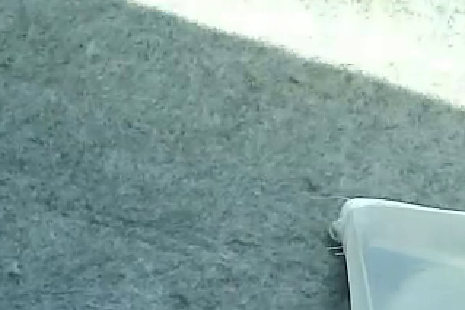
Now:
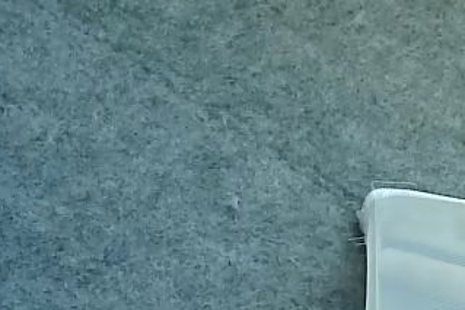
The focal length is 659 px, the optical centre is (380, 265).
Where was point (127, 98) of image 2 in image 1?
out of view
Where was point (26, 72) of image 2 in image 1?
out of view
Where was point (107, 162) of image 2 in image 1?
out of view
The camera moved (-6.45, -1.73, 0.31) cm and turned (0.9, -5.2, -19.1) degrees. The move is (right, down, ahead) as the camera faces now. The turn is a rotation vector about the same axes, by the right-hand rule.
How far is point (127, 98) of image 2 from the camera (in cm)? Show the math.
Match in image 1: out of view, so can't triangulate
Estimated depth ≈ 29.6 cm
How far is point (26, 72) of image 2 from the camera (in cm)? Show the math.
Match in image 1: out of view, so can't triangulate
Estimated depth ≈ 29.4 cm
